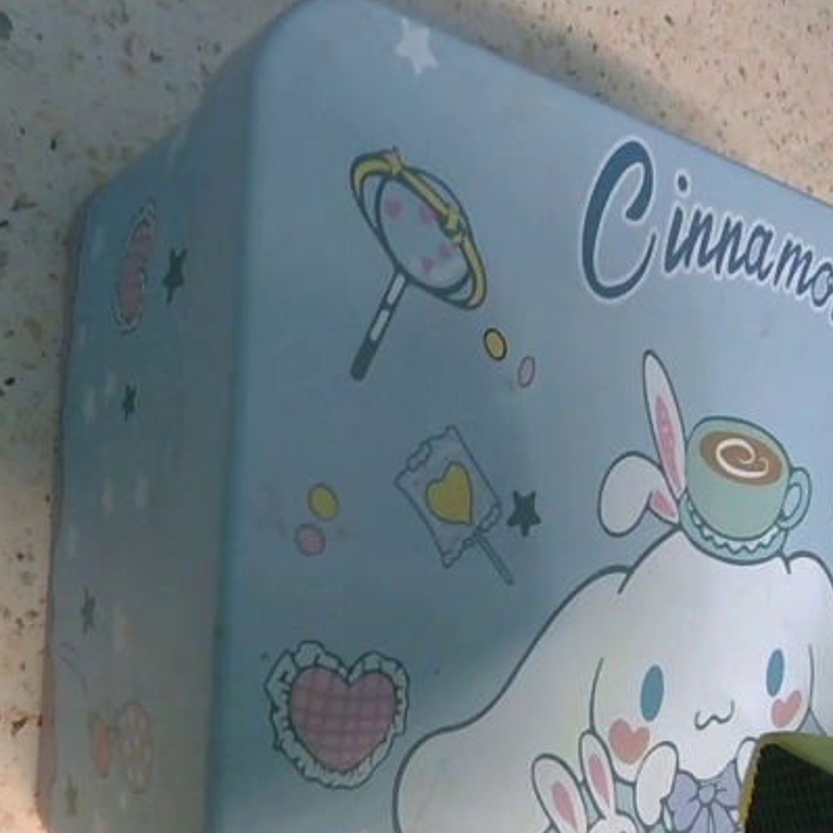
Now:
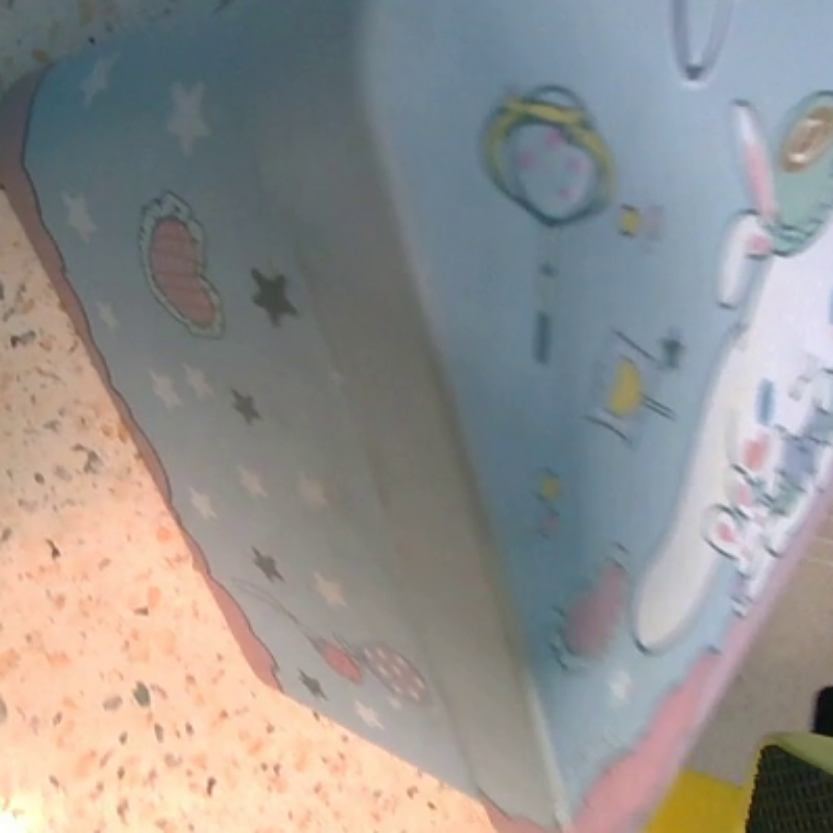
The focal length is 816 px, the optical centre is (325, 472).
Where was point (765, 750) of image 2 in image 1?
on the gripper
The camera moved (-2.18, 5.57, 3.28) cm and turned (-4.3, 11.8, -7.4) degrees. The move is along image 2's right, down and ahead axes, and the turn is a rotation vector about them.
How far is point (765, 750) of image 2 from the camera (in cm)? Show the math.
Same point in image 1: it moves with the camera, so can't triangulate
Estimated depth ≈ 8.9 cm
